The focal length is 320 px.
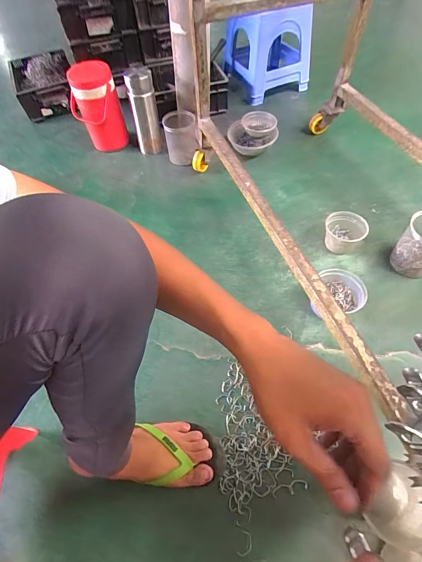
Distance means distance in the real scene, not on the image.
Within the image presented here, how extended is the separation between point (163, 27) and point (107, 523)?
146.4cm

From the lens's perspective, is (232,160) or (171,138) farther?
(171,138)

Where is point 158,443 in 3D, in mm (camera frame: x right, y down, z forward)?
(-94, 287, 564)

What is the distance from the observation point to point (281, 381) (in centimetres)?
25.4

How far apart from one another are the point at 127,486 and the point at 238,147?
3.261ft

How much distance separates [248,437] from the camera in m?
0.613

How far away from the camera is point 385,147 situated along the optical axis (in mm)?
1091

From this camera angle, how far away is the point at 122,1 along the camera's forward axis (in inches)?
45.23

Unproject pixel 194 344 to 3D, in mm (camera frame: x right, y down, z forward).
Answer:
(-38, 145, 729)

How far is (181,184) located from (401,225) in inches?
26.16

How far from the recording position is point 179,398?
2.193ft

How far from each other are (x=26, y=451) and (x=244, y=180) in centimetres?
74.4

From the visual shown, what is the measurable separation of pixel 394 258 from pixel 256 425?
543mm

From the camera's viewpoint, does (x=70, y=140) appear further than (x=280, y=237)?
Yes

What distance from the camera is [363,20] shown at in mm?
865

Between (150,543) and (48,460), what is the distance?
0.243 m

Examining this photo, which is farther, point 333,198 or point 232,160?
point 333,198

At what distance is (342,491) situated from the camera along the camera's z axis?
0.794 ft

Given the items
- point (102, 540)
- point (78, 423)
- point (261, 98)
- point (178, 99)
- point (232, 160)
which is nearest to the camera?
point (78, 423)

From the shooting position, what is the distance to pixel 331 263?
2.754 ft

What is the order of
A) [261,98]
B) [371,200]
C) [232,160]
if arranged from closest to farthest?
[232,160] → [371,200] → [261,98]

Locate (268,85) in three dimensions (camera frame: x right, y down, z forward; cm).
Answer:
(22.6, -77.2, 125.7)

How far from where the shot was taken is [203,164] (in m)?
1.022
